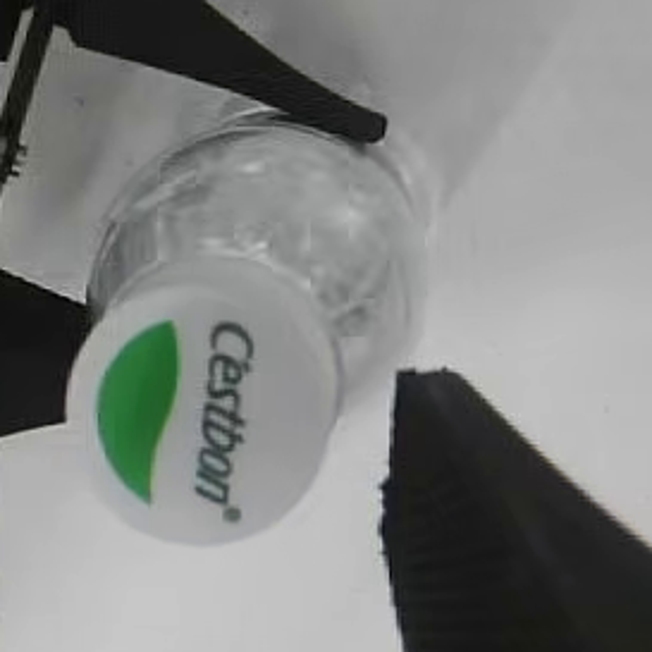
I'm about to grab the white cap. How wide is it (centimeters)? No need to be exact. Just the number.
=> 3
how far away is the white cap from the camera in this shot
Give it in centimeters. No need to be exact. Just the number.
=> 13
